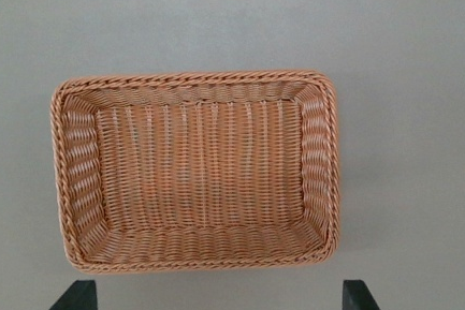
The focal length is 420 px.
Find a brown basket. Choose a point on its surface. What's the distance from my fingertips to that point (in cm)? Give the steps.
Where the fingertips would meet: at (221, 289), depth ≈ 16.4 cm
Brown basket: at (187, 171), depth ≈ 56.4 cm
Forward = object depth - fingertip depth = 56.4 - 16.4 = 40.0 cm
Right of the fingertips ≈ -7.0 cm
Down from the fingertips ≈ -1.0 cm
Straight-line distance = sqrt(forward^2 + right^2 + down^2) = sqrt(40.0^2 + (-7.0)^2 + (-1.0)^2) = 40.6 cm
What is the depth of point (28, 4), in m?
0.535
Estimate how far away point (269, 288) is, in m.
0.589
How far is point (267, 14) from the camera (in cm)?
54.8
